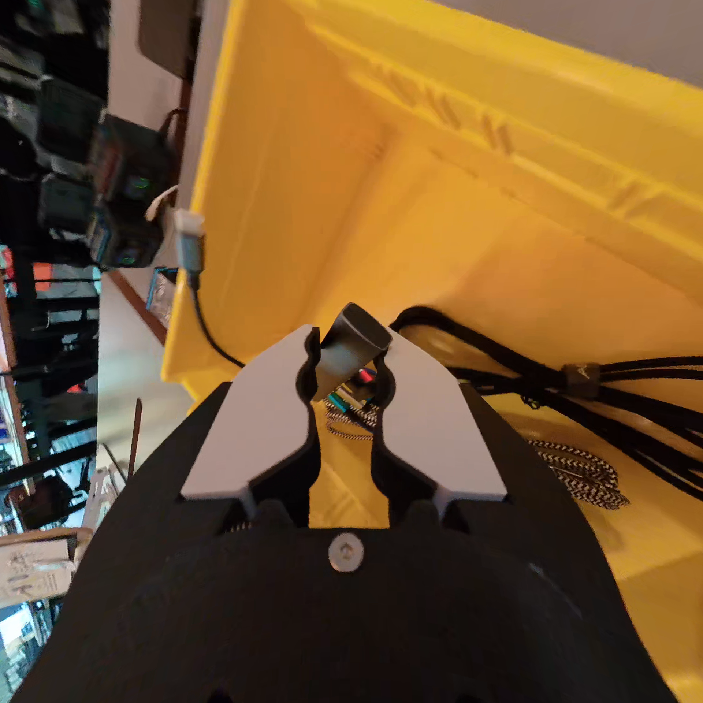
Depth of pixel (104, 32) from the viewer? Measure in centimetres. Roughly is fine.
146 cm
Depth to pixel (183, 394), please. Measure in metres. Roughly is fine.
0.40 m
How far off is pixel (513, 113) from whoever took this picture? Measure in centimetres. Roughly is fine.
8 cm
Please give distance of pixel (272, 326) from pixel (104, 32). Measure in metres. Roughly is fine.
2.30 m
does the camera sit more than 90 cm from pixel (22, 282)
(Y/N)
Y
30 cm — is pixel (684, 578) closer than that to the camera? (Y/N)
Y
